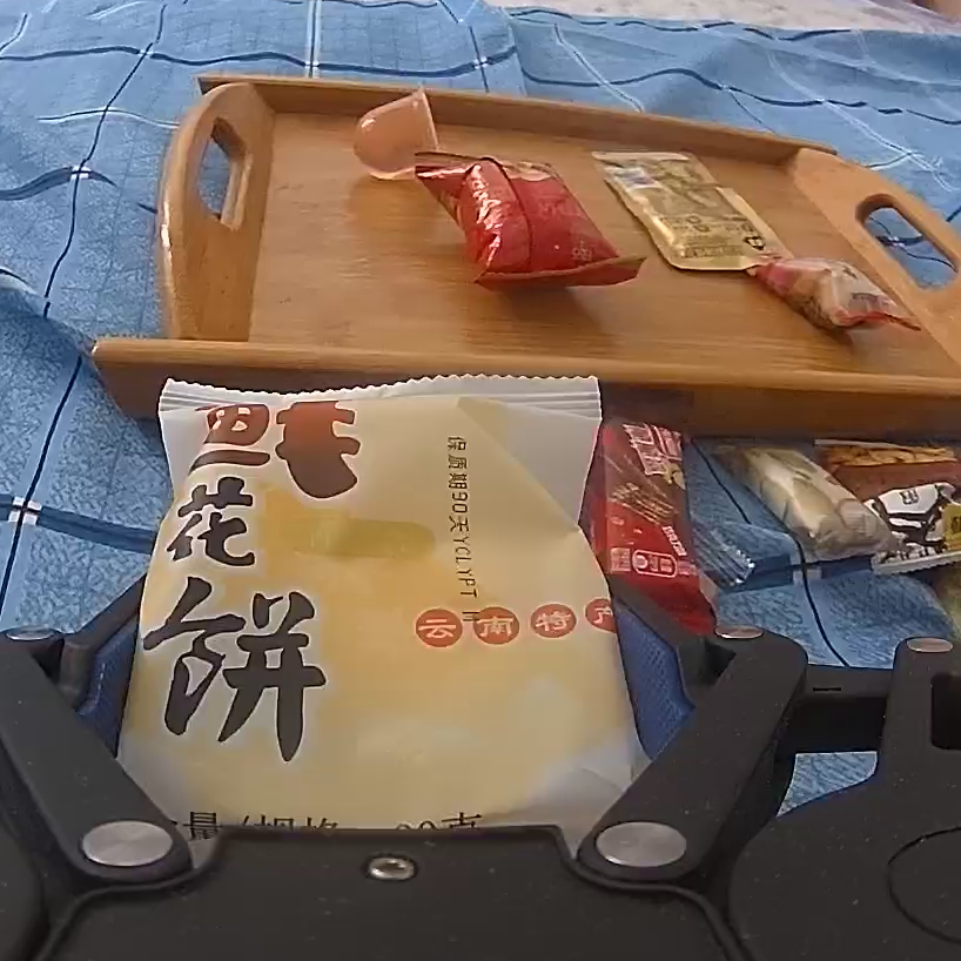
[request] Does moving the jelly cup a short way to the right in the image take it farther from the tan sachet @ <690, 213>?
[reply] No
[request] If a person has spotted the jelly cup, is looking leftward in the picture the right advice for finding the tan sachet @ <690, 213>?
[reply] No
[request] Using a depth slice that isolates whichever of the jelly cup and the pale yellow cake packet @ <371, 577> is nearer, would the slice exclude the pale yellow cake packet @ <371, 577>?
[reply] No
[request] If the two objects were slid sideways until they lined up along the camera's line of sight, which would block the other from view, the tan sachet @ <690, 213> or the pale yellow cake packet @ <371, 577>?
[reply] The pale yellow cake packet
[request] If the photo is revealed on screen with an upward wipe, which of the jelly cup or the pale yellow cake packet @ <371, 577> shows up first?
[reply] The pale yellow cake packet
